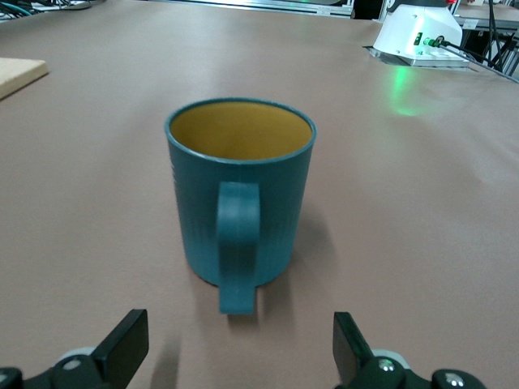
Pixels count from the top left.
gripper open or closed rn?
The gripper is open, with its two black fingers spread apart.
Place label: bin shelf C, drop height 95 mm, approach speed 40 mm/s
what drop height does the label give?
95 mm
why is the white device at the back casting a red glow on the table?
The glow is green, not red.
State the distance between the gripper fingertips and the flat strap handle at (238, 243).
5.0 cm
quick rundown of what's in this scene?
A teal mug with a yellow interior stands on a plain brownish tabletop, its handle facing the camera. Behind it there's a white device with cables plugged in, and the corner of a pale tan slab shows at the left edge.
